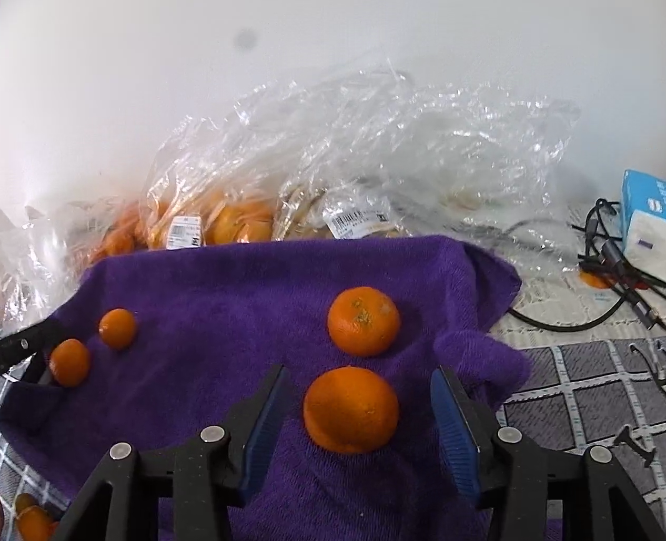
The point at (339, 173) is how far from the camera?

Around 282 mm.

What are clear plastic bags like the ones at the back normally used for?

Holding and carrying goods

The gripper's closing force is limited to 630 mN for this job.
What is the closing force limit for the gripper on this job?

The closing force limit is 630 mN.

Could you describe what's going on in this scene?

A black gripper with blue pads is positioned over a purple cloth with several orange citrus fruits on it. Behind the cloth are clear plastic bags, some holding more orange fruit, against a pale wall. To the right are black cables, a blue and white box and a grey checked cloth.

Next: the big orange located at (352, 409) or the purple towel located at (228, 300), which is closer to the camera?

The big orange.

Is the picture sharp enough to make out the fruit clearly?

Yes, the fruit is easy to make out, though the image is slightly soft and grainy.

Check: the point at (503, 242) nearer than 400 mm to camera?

Yes.

